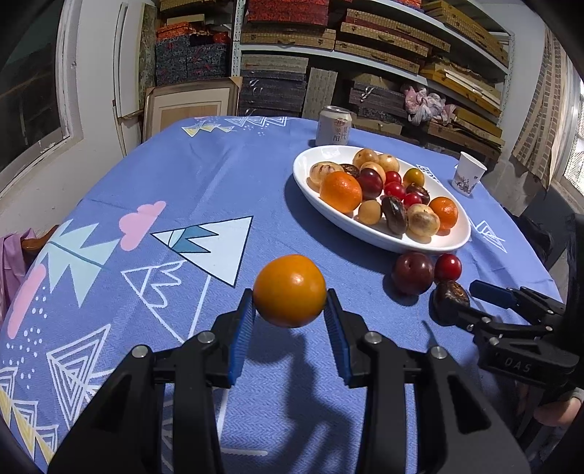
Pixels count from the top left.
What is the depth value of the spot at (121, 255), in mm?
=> 181 mm
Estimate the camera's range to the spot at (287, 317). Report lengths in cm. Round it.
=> 10 cm
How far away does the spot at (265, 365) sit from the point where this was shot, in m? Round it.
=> 0.13 m
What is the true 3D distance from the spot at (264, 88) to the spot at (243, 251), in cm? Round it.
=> 130 cm
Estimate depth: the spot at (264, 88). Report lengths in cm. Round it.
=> 112 cm
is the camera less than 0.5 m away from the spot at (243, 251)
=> Yes
